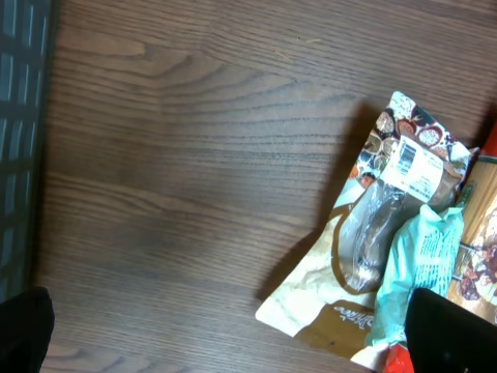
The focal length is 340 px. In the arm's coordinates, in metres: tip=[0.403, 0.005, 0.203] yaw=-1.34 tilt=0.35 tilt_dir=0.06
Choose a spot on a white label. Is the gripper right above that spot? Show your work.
White label: at (413, 170)
Where the gripper would land: (210, 199)
Offset right in the picture ≈ 0.163 m
Offset up in the picture ≈ 0.029 m
Picture right, in the arm's axes = (cos(yaw), sin(yaw)) = (cos(-1.34), sin(-1.34)) = (0.229, -0.973)
Picture up, in the arm's axes = (-sin(yaw), cos(yaw)) = (0.973, 0.229)
Move = offset right × picture right + offset up × picture up = 0.163 × (0.229, -0.973) + 0.029 × (0.973, 0.229) = (0.066, -0.152) m
Target = tip + move = (0.403, 0.005) + (0.066, -0.152) = (0.469, -0.147) m
Distance to move = √(0.066² + (-0.152)²) = 0.166 m
Lined up (within 0.02 m)? 0.166 ≥ 0.02, so no
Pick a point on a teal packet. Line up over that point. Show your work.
Teal packet: at (427, 238)
Where the gripper would land: (210, 199)
Offset right in the picture ≈ 0.170 m
Offset up in the picture ≈ -0.024 m
Picture right, in the arm's axes = (cos(yaw), sin(yaw)) = (cos(-1.34), sin(-1.34)) = (0.229, -0.973)
Picture up, in the arm's axes = (-sin(yaw), cos(yaw)) = (0.973, 0.229)
Move = offset right × picture right + offset up × picture up = 0.170 × (0.229, -0.973) + (-0.024) × (0.973, 0.229) = (0.016, -0.171) m
Target = tip + move = (0.403, 0.005) + (0.016, -0.171) = (0.419, -0.166) m
Distance to move = √(0.016² + (-0.171)²) = 0.172 m
Already lined up (within 0.02 m)? 0.172 ≥ 0.02, so no
